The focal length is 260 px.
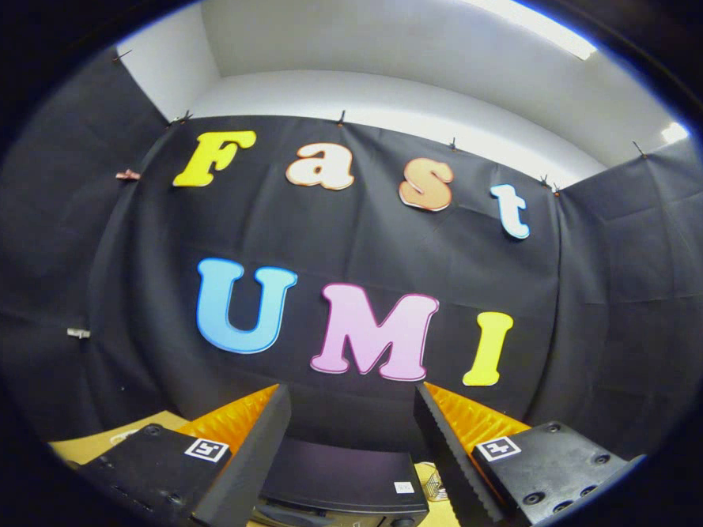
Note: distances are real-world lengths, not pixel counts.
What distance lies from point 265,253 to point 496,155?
123.8 centimetres

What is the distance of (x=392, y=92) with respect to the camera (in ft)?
3.84

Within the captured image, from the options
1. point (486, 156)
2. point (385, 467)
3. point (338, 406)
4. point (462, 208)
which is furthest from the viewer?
point (486, 156)

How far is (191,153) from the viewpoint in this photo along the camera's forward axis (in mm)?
950

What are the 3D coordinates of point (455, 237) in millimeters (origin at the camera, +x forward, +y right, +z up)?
(891, 377, 114)

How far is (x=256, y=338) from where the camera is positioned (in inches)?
29.12

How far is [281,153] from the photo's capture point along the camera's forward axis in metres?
0.96

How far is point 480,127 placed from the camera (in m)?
1.14

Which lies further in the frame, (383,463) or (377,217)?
(377,217)

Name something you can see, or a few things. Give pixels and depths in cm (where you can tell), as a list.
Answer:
- yellowish wooden tabletop [88,447]
- small wire basket [437,486]
- white wall [393,97]: 115.9 cm
- black cloth wall [345,223]: 87.6 cm
- bright ceiling light strip [527,15]

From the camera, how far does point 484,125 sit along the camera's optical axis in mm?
1136

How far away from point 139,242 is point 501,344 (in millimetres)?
1478

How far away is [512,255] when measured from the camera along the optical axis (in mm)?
887

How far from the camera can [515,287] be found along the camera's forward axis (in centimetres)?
84.5

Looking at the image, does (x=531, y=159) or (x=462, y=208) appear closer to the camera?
(x=462, y=208)

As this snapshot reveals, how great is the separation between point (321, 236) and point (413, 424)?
78.6 centimetres

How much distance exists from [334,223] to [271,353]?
53.3 cm

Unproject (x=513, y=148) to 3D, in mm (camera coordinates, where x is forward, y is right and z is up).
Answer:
(1120, 913, 778)
